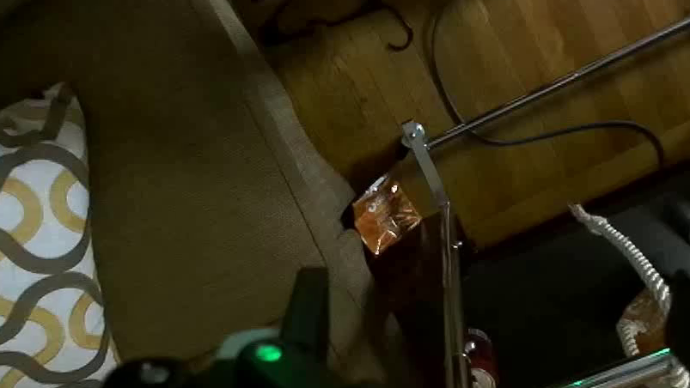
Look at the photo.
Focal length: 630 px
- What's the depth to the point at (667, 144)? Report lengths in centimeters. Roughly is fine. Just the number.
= 123
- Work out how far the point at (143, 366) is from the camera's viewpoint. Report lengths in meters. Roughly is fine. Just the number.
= 0.11
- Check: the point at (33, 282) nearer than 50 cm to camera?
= No
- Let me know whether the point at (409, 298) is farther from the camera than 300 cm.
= No
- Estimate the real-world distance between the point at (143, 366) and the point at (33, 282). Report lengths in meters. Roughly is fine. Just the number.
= 0.79
